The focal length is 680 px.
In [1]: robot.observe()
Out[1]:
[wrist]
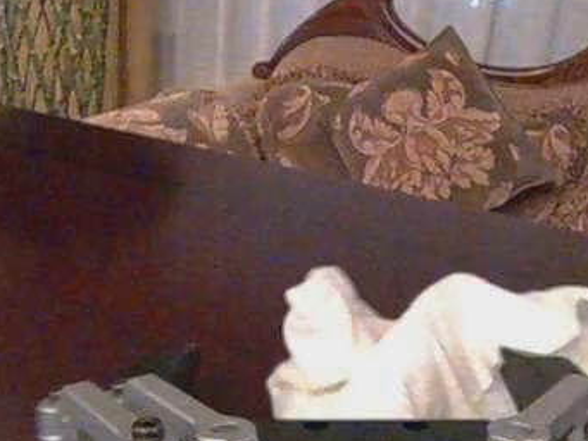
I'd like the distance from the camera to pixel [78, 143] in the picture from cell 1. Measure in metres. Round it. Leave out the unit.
0.5
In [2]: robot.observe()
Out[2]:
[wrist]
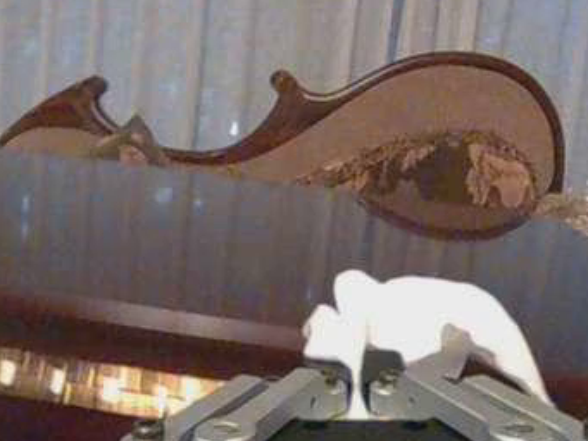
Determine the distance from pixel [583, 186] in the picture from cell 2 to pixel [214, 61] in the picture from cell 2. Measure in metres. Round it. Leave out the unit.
1.5
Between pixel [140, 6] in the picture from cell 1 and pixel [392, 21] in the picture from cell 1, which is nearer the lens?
pixel [392, 21] in the picture from cell 1
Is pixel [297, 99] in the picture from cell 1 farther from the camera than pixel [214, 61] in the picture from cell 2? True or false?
false
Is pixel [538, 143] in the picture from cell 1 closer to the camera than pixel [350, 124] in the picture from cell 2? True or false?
true
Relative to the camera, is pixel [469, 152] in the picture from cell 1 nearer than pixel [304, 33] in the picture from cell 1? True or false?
true
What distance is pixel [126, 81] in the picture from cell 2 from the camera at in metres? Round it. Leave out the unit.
2.6
